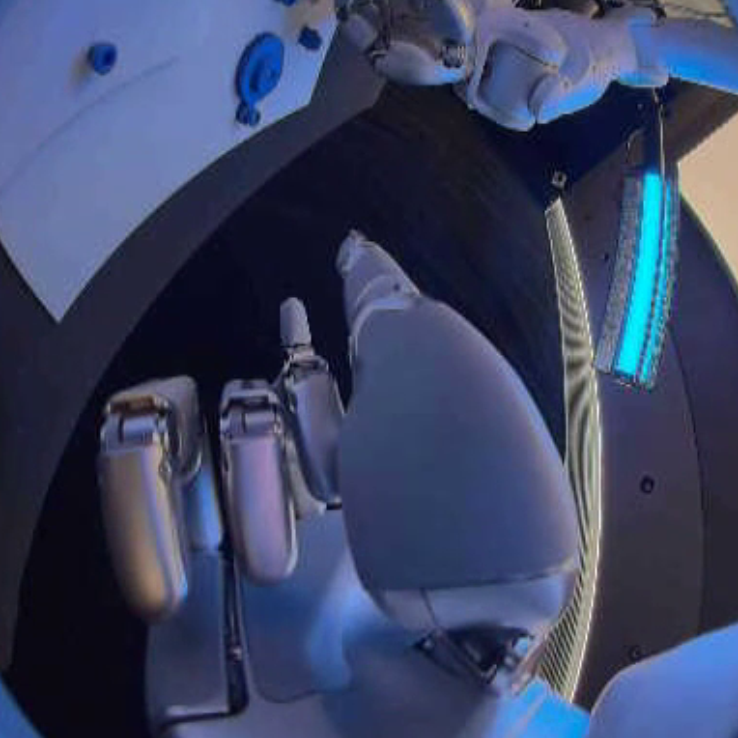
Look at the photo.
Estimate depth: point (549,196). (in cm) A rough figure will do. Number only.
207
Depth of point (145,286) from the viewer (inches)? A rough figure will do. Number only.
9
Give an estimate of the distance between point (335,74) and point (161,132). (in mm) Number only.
328
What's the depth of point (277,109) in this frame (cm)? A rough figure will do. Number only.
26
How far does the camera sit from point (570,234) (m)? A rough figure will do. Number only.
1.73
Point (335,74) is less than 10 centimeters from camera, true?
No
